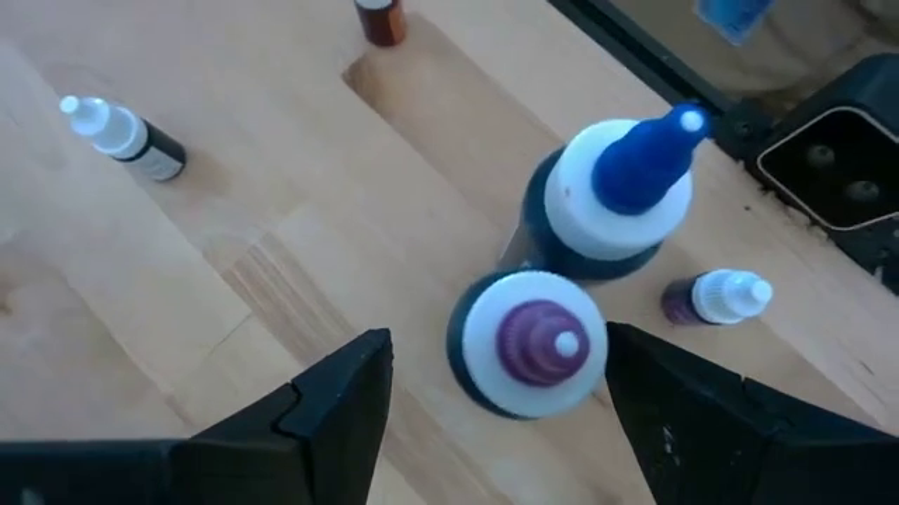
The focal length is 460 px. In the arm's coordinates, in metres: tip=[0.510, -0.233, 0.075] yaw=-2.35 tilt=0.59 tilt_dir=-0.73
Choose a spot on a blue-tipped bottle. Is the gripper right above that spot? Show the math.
Blue-tipped bottle: at (618, 190)
Going straight down, the gripper lands at: (495, 337)
Gap right in the image ~ 0.019 m
Gap up in the image ~ 0.021 m
Image right, in the arm's axes = (cos(yaw), sin(yaw)) = (cos(-2.35), sin(-2.35)) = (-0.703, -0.711)
Image up, in the arm's axes = (-sin(yaw), cos(yaw)) = (0.711, -0.703)
Move = gap right * image right + gap up * image up = 0.019 * (-0.703, -0.711) + 0.021 * (0.711, -0.703) = (0.002, -0.028) m
Goal = tip + move = (0.510, -0.233) + (0.002, -0.028) = (0.512, -0.261) m
Distance to move = sqrt(0.002**2 + (-0.028)**2) = 0.028 m
Lined up (within 0.02 m)? 0.028 >= 0.02, so no
